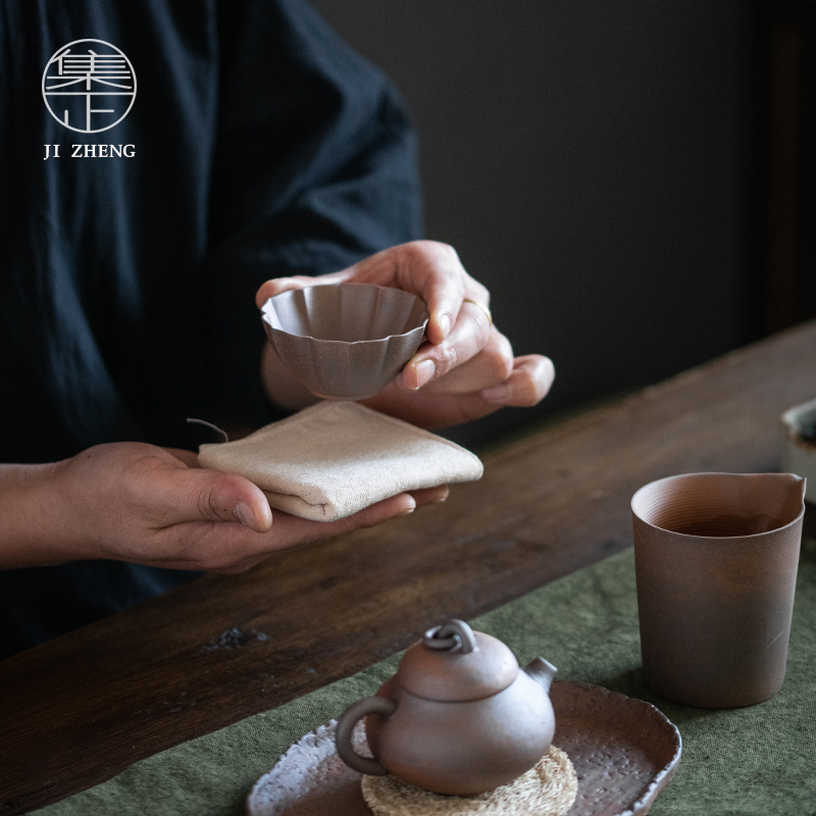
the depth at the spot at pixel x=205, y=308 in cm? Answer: 91.9cm
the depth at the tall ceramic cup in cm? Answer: 63.7cm
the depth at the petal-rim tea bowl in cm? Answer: 75.1cm
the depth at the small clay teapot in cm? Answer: 56.0cm
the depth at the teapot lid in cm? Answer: 56.6cm
